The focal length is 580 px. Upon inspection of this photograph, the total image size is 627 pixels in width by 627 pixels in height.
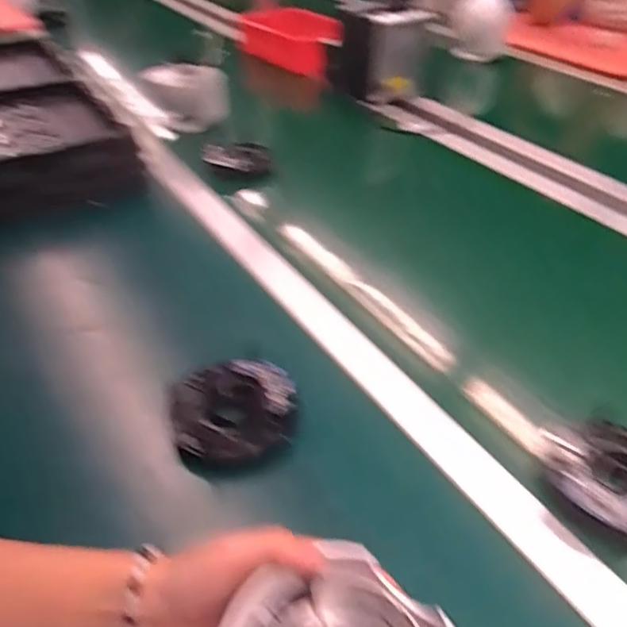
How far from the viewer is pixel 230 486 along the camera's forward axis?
43.5 centimetres

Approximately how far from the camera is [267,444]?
44.4cm

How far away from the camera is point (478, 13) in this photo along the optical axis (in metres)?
1.342

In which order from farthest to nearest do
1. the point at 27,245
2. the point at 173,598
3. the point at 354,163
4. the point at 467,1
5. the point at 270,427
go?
the point at 467,1 → the point at 354,163 → the point at 27,245 → the point at 270,427 → the point at 173,598

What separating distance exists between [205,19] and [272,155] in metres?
0.798

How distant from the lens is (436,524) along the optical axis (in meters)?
0.403

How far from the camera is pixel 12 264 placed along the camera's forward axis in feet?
2.188

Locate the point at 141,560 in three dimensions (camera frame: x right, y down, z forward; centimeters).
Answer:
(-9.1, 13.1, 30.7)

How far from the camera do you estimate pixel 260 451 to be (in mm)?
441

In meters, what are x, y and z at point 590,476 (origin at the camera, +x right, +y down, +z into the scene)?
(0.201, 0.118, 0.419)

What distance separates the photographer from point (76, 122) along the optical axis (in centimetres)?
82.7

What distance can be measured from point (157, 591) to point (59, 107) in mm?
773

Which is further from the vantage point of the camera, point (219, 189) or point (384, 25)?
point (384, 25)

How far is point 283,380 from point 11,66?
900 mm

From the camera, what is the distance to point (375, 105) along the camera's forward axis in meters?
1.085

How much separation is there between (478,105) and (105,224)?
117.0cm

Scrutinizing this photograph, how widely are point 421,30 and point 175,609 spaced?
1.155 meters

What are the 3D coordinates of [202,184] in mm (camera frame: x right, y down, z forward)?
(-158, -184, 822)

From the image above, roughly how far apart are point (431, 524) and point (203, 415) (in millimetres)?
191

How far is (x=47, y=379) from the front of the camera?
721 millimetres

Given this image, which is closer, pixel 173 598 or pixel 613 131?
pixel 173 598

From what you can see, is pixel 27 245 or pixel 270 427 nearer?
pixel 270 427

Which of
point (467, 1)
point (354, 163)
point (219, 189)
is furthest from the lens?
point (467, 1)
